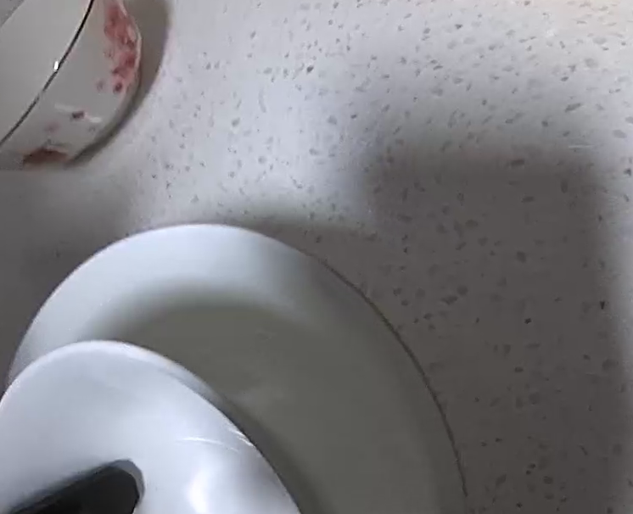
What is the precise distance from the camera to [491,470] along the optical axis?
14.2cm

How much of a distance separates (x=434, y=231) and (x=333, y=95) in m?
0.07

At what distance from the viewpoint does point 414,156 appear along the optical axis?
183 millimetres

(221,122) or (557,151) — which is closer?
(557,151)

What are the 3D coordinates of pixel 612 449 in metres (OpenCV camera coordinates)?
(0.089, 0.052, 0.129)

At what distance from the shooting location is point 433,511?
0.443 feet

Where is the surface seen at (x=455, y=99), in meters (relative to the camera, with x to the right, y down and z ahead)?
(0.049, -0.061, 0.183)

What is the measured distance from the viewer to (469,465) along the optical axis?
0.14 m

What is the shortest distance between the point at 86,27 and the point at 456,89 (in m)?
0.15

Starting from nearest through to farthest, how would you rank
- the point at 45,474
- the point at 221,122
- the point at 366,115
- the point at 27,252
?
the point at 45,474 → the point at 366,115 → the point at 221,122 → the point at 27,252

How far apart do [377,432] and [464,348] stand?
40 mm

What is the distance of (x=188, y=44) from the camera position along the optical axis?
0.833ft

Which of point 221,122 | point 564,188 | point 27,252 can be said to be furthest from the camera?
point 27,252

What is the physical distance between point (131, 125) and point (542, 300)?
0.687 ft

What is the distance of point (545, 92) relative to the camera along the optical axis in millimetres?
170

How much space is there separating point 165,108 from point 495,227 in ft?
0.55

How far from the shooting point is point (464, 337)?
0.16m

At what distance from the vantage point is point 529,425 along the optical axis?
14.1 cm

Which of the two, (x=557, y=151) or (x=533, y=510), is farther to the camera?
(x=557, y=151)

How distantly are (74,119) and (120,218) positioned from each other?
54mm

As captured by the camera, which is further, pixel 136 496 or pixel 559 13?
pixel 559 13

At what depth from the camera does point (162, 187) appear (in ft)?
0.76

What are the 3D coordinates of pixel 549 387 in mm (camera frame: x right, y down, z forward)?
(70, 36, 143)
